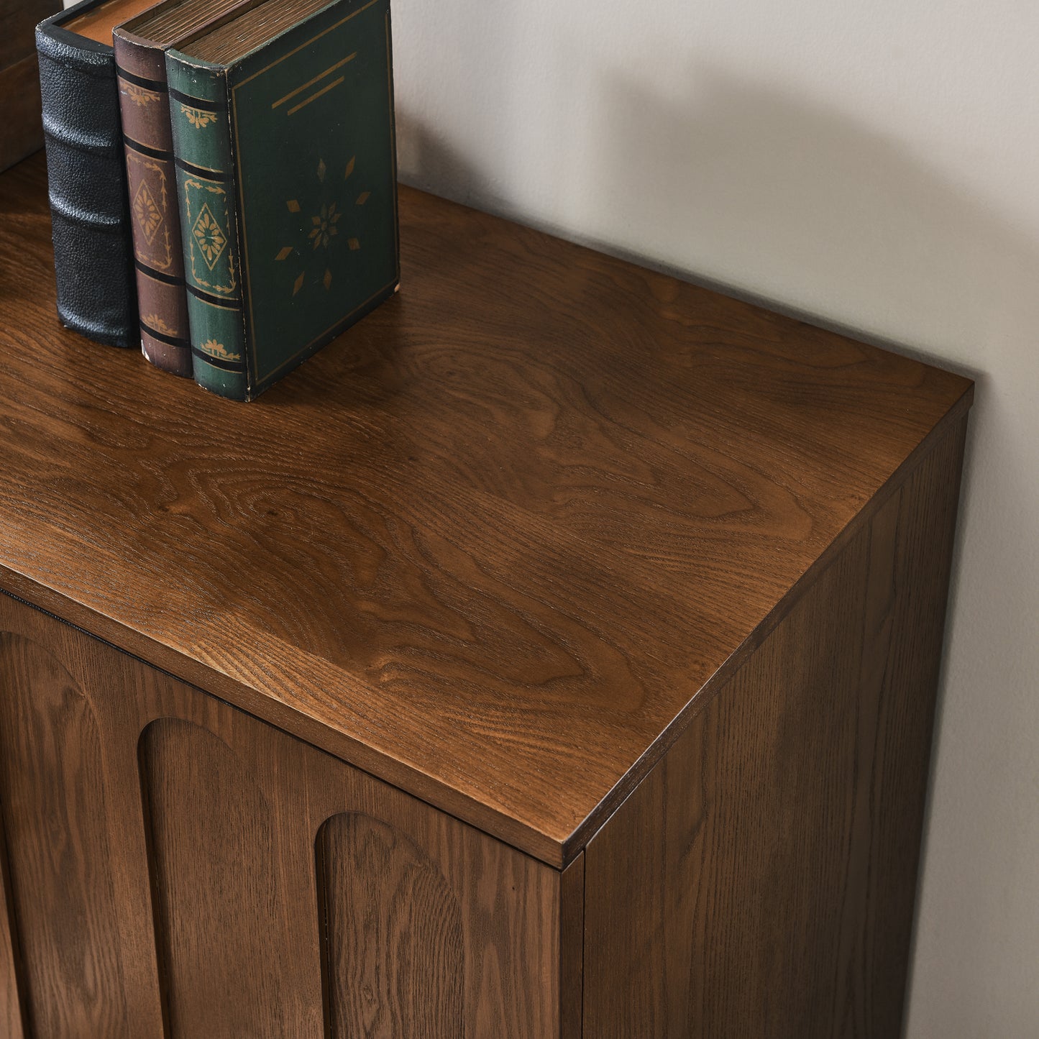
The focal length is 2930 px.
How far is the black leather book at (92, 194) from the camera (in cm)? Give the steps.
Edges: (72, 8), (101, 342)
Physical size ≈ 23.5 cm
Apparent size = sqrt((101 - 72)^2 + (342 - 8)^2) = 335 px
Depth = focal length * physical size / apparent size = 2930 * 23.5 / 335 = 205.5 cm
